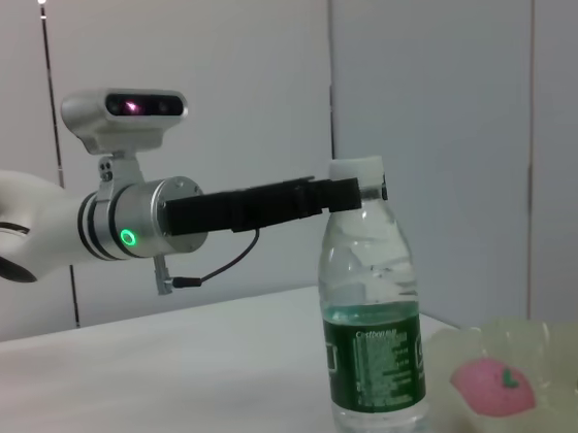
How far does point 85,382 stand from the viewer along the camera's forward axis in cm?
66.0

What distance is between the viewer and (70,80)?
0.842 m

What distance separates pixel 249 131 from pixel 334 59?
0.175m

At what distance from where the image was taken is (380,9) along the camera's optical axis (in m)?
0.841

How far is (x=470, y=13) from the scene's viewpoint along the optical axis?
0.691 m

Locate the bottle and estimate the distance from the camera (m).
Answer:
(370, 333), 0.392 m

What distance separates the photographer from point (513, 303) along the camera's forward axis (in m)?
0.687

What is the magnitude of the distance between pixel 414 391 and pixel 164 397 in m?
0.302

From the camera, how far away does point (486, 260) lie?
2.350 feet

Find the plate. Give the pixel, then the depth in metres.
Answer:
(551, 348), 0.585 metres

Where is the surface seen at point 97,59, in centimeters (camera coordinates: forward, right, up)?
(85.0, -25.8, 21.2)

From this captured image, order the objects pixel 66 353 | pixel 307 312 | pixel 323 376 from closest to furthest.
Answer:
pixel 323 376
pixel 66 353
pixel 307 312

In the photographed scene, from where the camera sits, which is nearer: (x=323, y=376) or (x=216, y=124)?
(x=323, y=376)

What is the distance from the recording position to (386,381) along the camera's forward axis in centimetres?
39.5

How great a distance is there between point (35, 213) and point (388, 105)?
50.2 centimetres

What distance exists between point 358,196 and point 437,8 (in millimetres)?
435

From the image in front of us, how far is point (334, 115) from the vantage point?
0.989 metres

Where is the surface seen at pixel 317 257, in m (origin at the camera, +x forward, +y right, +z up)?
(1.019, 0.046, -0.067)

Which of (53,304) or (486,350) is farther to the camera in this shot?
(53,304)
